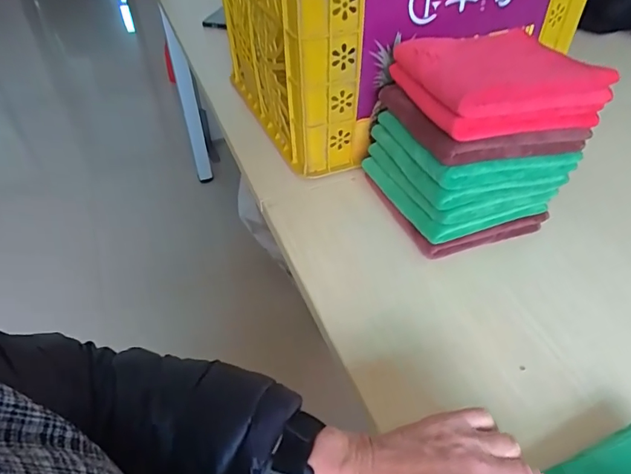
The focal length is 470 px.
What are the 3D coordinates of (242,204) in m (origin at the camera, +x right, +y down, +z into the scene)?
(-0.267, -0.118, 1.732)

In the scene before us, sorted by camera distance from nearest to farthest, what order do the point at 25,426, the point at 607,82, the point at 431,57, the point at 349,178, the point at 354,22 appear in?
the point at 25,426
the point at 607,82
the point at 431,57
the point at 354,22
the point at 349,178

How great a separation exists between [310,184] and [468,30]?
0.31m

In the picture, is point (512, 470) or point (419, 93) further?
point (419, 93)

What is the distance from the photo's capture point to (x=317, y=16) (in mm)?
575

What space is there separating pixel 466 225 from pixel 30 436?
465mm

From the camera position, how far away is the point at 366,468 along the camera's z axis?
0.993 feet

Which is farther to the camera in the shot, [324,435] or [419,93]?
[419,93]

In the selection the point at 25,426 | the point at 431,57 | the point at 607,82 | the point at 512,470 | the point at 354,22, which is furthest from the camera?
the point at 354,22

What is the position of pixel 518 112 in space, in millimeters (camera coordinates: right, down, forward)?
(200, -122, 464)

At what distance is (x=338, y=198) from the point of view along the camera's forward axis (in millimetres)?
681

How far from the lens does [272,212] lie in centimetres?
66.8

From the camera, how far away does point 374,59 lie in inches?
24.69

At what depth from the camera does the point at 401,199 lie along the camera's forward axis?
0.59m

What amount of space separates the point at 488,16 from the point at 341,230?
0.36m

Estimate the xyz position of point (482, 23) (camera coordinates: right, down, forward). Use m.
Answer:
(0.236, -0.302, 0.669)

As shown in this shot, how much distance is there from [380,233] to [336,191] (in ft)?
0.32

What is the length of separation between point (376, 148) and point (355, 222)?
0.10 meters

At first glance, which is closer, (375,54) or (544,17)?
(375,54)

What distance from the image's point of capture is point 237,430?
302 millimetres

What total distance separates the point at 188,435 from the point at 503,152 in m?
0.40

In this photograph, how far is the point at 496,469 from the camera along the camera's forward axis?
0.30 metres

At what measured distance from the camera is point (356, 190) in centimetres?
68.1
